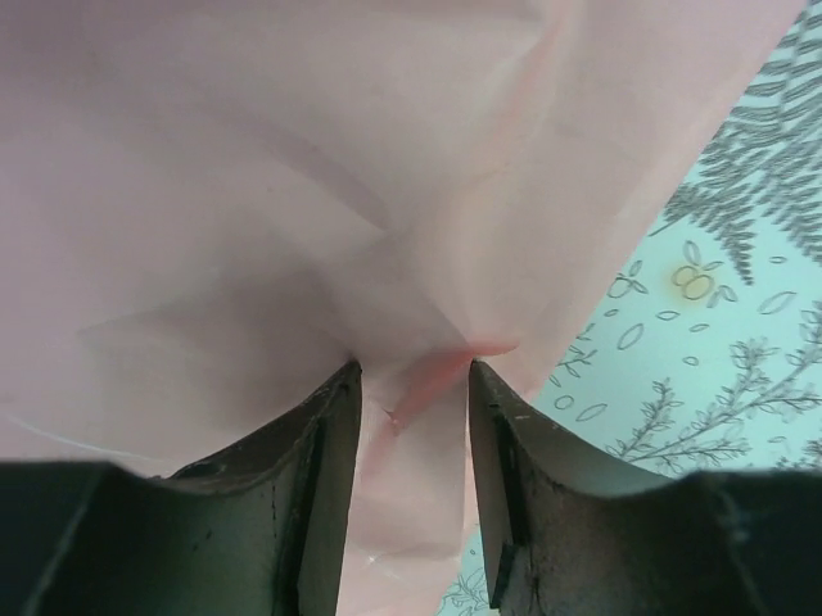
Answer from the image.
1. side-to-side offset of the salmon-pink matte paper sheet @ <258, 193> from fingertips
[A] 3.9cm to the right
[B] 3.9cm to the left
B
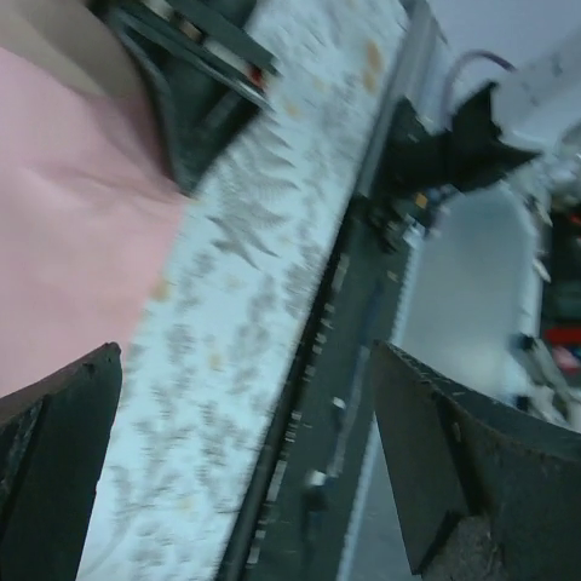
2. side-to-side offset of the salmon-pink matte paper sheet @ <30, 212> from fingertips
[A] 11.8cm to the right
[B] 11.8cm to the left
B
